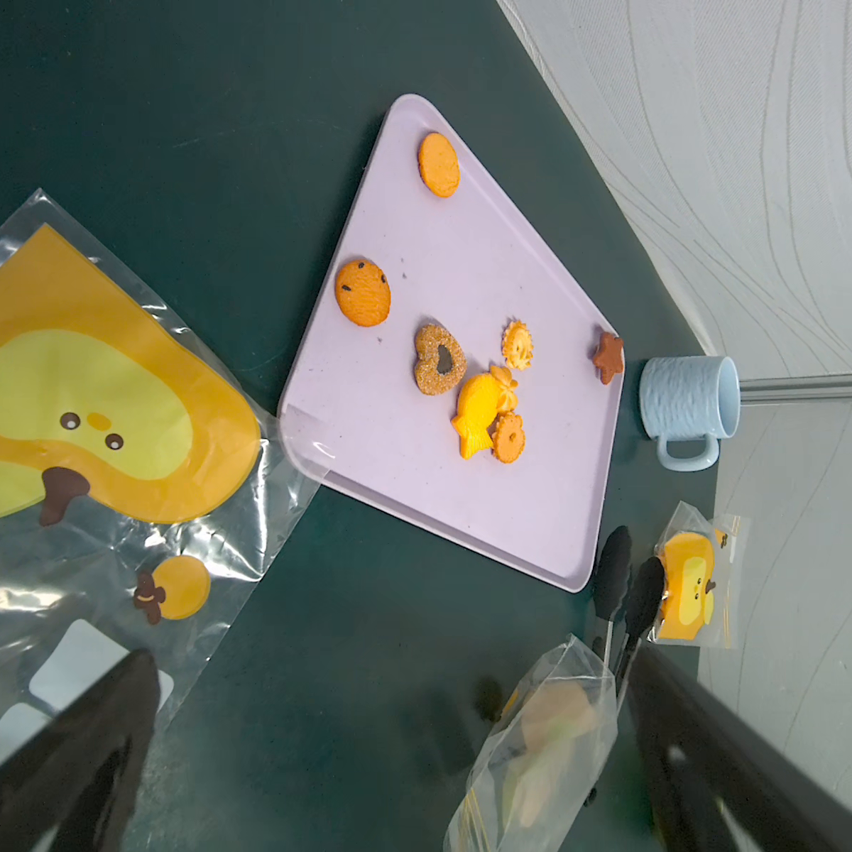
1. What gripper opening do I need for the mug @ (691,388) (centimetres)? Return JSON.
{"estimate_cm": 12.0}
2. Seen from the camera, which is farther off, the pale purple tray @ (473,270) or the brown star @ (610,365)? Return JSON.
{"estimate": "brown star"}
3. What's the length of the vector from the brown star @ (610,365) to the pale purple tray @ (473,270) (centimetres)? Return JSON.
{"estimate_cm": 21.5}
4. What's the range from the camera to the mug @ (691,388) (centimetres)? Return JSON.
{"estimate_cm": 55.5}
